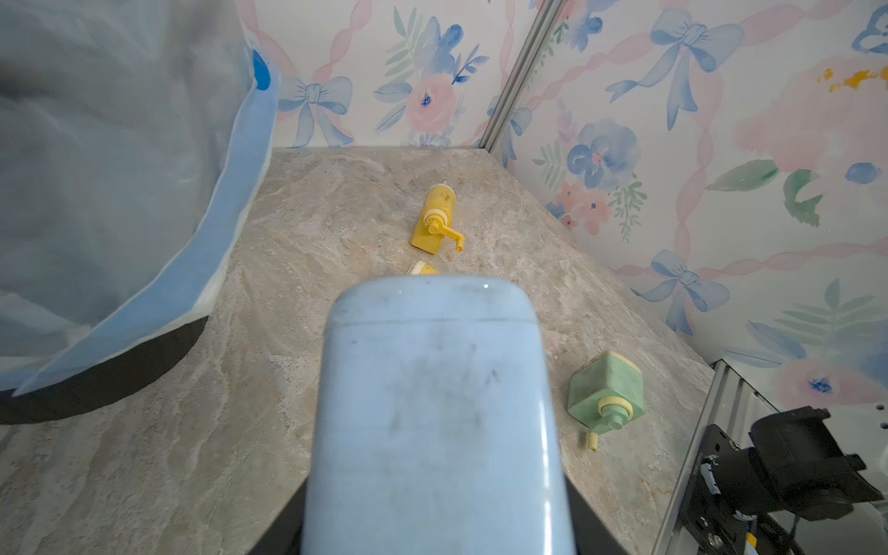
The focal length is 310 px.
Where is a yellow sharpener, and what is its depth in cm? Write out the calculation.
Pixel: (433, 226)
Endpoints: (433, 254), (455, 194)
Size in pixels = √((455 - 433)² + (254 - 194)²) = 64 px
Physical size ≈ 9.3 cm
Depth = focal length · physical size / size in pixels = 310 · 9.3 / 64 = 45.0 cm
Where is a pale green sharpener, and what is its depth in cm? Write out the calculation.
Pixel: (606, 394)
Endpoints: (576, 418), (639, 370)
Size in pixels = √((639 - 576)² + (418 - 370)²) = 79 px
Physical size ≈ 9.5 cm
Depth = focal length · physical size / size in pixels = 310 · 9.5 / 79 = 37.3 cm
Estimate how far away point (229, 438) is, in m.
0.262
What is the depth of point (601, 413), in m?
0.369
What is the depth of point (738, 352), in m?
0.608
